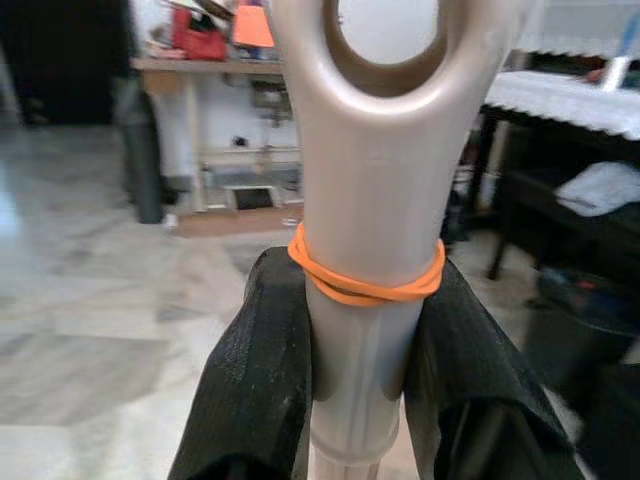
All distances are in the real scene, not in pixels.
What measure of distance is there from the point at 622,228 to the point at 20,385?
1.604m

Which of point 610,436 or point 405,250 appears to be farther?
point 610,436

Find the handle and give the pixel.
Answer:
(364,200)

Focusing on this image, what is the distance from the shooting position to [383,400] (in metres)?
0.082

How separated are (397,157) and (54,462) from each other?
1.130m

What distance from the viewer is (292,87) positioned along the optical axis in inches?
2.58

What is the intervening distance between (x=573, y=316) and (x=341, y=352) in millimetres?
1113

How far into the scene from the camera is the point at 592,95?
4.031 ft

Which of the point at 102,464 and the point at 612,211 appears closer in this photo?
the point at 102,464

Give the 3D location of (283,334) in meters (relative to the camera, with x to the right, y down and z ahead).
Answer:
(-0.007, 0.016, 0.066)

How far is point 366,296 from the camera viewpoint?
62 millimetres

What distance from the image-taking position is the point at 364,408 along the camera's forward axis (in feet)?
0.270

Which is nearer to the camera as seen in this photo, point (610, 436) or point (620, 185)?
point (610, 436)

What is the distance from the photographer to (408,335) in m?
0.072

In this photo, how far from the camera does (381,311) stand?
2.55 inches

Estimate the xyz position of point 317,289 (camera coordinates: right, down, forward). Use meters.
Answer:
(-0.001, 0.008, 0.066)

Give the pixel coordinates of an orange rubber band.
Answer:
(365, 287)

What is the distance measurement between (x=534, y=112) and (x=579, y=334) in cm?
78.8

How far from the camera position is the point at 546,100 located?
135.6 centimetres
